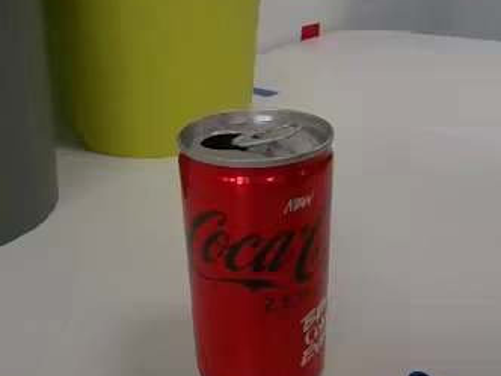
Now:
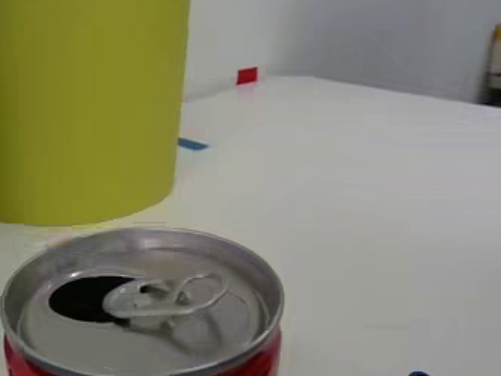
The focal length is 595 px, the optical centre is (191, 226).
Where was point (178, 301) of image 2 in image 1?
[273, 136]
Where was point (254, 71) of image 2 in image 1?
[316, 27]
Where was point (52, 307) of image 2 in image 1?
[203, 145]
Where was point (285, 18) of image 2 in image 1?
out of view
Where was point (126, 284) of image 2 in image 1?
[243, 134]
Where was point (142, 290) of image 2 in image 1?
[253, 136]
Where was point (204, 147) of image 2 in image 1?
[274, 93]
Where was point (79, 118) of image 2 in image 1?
[176, 67]
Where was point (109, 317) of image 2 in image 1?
[236, 147]
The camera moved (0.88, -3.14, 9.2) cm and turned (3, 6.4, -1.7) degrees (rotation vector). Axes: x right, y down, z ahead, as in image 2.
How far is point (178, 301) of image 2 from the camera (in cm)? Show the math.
In image 1: (273, 136)
Lens distortion: small
Without the rotation = (273, 136) rotated by (-3, -6.4, 1.7) degrees = (208, 170)
Parallax in y = 170 - 301 = -131 px
Pixels from centre = 170 - 226 = -56 px
Depth = (focal length · move down - pixels from centre · move ahead) / parallax = (595 · (-3.14) - (-56) · 9.2) / (-131) = (-1868.3 - (-515.2)) / (-131) = -1353.1 / (-131) = 10.3 cm
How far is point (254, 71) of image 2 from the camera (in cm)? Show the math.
In image 1: (316, 27)
Lens distortion: small
Without the rotation = (316, 27) rotated by (-3, -6.4, 1.7) degrees = (252, 67)
Parallax in y = 67 - 71 = -4 px, too small to triangulate
Depth by eye ≈ 75.3 cm
